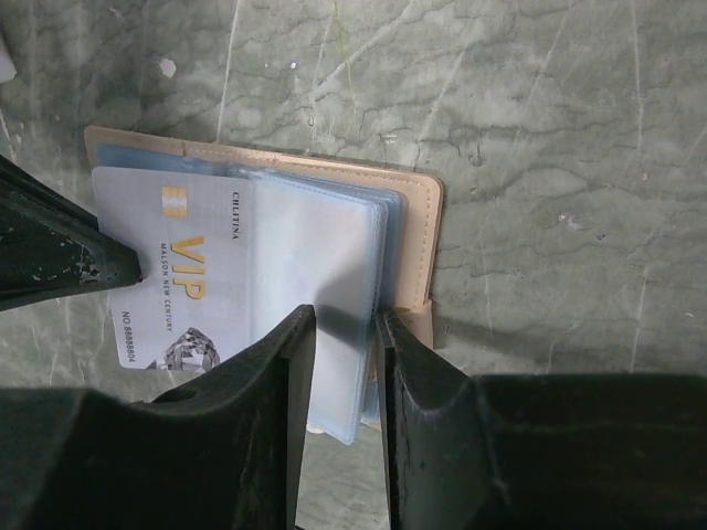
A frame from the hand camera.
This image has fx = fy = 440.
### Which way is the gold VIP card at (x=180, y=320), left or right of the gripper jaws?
Left, no doubt.

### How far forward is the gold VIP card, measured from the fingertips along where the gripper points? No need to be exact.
Around 1 centimeter forward.

